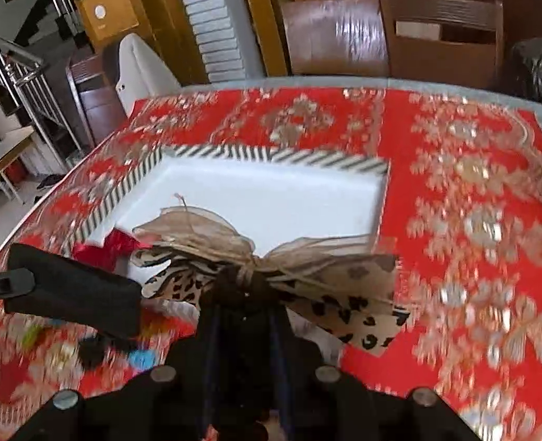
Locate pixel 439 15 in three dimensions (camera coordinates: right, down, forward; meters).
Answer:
(0.498, -0.583, 0.683)

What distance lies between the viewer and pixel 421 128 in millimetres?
430

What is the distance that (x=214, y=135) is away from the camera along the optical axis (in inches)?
20.64

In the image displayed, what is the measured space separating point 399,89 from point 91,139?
1.205 m

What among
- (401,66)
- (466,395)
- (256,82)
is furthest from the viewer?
(401,66)

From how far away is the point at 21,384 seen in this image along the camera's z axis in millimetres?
234

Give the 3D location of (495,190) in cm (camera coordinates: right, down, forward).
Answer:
(27.4, -3.8, 31.7)

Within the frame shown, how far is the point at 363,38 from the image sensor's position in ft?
2.806

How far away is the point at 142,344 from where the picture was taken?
10.18 inches

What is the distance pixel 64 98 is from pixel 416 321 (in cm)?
256.7

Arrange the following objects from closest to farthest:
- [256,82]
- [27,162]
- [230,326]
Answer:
[230,326] → [256,82] → [27,162]

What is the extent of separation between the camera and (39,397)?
22.3 centimetres

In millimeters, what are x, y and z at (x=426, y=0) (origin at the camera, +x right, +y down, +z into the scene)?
(458, -618, 668)

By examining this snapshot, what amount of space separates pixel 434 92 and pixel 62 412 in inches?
25.29

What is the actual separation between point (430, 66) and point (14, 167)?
3.444 meters

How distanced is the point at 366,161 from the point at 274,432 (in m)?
0.281

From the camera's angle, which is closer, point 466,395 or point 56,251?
point 466,395

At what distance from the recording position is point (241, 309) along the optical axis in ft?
0.389

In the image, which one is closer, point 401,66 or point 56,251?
point 56,251

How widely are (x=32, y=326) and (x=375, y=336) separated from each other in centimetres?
38.0

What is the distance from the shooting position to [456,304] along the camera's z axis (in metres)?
0.236

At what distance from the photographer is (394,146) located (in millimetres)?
410

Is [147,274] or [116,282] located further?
[147,274]
